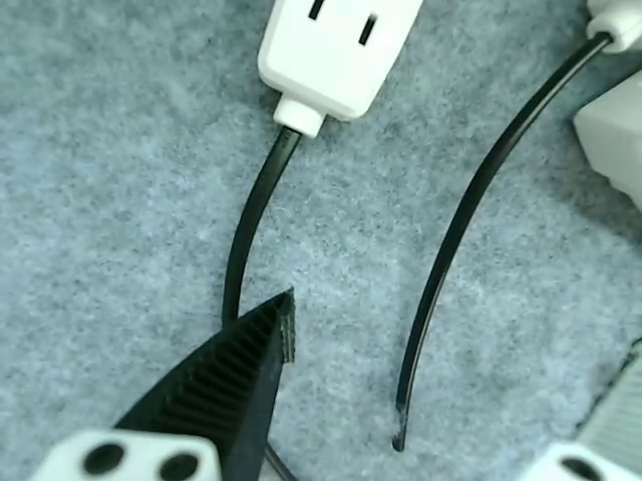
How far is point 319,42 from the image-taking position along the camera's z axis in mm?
98

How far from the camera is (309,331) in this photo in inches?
5.26

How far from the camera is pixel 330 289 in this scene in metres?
0.131

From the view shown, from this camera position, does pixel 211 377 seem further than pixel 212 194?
No

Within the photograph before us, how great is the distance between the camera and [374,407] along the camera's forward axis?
0.141m

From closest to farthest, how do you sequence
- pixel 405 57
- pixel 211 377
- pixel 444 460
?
pixel 211 377 → pixel 405 57 → pixel 444 460

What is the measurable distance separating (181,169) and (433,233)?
0.072 meters

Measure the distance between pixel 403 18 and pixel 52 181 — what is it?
9.6 cm

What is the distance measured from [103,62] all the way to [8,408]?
0.336 ft

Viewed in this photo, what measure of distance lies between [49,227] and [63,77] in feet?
0.128

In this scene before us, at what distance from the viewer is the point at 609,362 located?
14.5 cm

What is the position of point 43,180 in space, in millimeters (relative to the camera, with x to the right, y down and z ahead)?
(-73, -16, 119)

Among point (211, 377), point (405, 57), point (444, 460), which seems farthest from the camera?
point (444, 460)

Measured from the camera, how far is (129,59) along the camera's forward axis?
11.4 centimetres

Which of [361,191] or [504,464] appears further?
[504,464]

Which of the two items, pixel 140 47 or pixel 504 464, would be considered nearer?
pixel 140 47

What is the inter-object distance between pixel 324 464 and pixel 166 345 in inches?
2.47

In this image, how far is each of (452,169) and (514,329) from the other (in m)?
0.054

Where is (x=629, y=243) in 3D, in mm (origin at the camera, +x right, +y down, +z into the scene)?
(93, 1, 137)

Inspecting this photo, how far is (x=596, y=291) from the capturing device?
13.9 centimetres

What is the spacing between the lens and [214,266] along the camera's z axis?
5.00 inches

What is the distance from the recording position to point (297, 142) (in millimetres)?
113

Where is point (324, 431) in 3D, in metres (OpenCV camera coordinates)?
(0.001, 0.059, 0.141)
